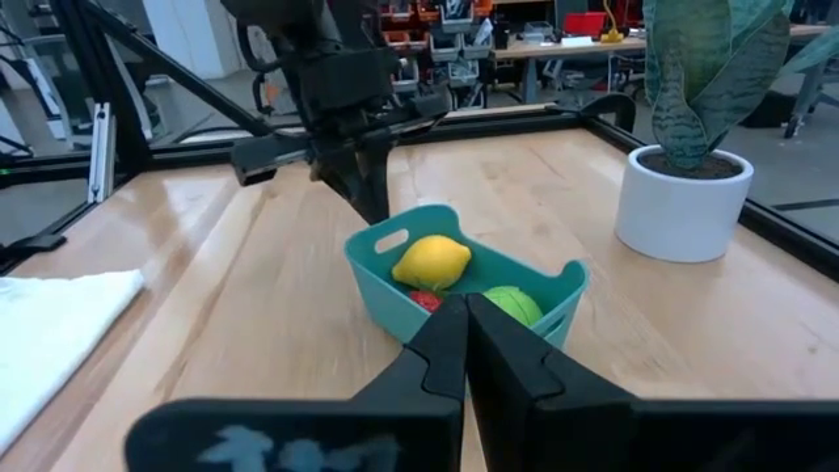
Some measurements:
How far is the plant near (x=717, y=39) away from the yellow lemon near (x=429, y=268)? Around 25.0 centimeters.
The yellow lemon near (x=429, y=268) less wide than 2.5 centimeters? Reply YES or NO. NO.
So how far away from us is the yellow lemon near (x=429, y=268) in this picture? Maybe 30.4 centimeters.
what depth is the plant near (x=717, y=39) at Around 28.3 centimeters.
